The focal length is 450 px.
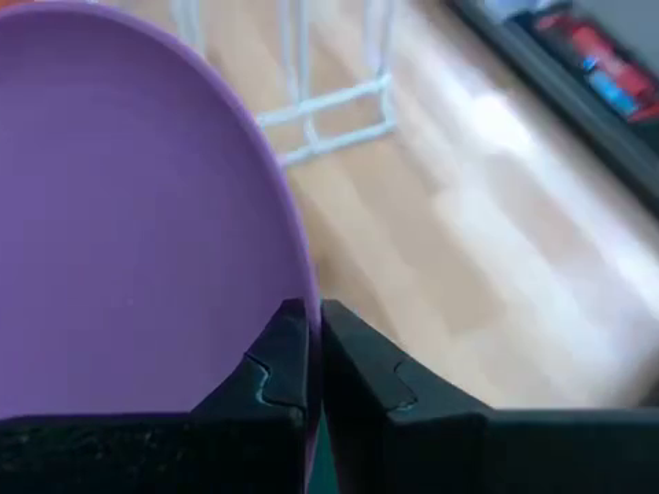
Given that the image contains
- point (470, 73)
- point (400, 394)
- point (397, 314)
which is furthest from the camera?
point (470, 73)

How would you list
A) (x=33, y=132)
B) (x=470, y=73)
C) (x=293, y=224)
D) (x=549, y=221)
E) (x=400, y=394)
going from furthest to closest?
(x=470, y=73) → (x=549, y=221) → (x=33, y=132) → (x=293, y=224) → (x=400, y=394)

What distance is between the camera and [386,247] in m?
0.309

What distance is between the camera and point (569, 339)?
29.0cm

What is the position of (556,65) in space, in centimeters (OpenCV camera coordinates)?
(19.2, -15.5, 39.5)

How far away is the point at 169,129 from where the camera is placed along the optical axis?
12.3cm

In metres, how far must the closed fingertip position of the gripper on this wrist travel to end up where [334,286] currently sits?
0.182

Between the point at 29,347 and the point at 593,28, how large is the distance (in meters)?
0.508

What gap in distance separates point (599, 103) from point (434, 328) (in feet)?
0.793

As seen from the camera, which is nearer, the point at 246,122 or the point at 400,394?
the point at 400,394

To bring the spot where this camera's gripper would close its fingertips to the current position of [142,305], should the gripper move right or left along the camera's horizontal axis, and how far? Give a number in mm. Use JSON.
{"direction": "left", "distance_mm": 56}

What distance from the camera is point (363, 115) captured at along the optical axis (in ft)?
1.208

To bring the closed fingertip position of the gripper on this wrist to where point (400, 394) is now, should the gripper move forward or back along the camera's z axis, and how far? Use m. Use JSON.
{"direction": "back", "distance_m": 0.046}

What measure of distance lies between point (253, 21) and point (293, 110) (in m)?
0.122

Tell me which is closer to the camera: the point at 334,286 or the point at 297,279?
the point at 297,279

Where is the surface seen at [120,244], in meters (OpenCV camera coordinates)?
(-0.064, -0.001, 0.131)

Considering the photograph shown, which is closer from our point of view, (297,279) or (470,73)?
(297,279)

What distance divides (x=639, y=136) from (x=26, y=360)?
419mm

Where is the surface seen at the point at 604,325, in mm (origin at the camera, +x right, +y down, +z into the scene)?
(172, 50, 297)

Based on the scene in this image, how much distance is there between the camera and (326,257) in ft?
0.987

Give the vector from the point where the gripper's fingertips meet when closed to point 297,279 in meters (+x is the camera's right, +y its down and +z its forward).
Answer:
(-0.008, -0.009, 0.003)

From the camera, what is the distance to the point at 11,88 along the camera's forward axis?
0.125 m

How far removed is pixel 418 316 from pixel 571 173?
0.178 m

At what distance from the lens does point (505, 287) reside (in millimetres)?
304

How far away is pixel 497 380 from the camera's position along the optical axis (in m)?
0.273

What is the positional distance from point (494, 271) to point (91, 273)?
255 millimetres

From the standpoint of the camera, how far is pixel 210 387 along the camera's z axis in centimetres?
12.5
